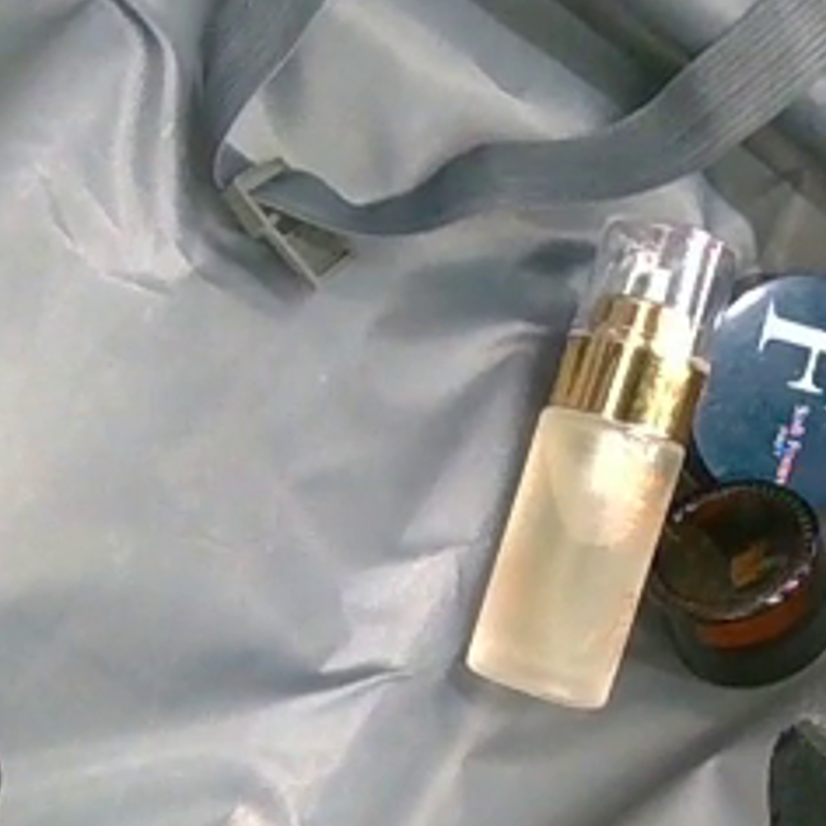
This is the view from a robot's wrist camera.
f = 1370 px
To approach the blue lid from the side facing the bottle seen at (607, 453), do I come in from the right or left, in the camera view?
Left
A person stands opposite the camera, facing it. Is 'reach left from the bottle seen at (607, 453)' the right advice for getting the blue lid?
Yes
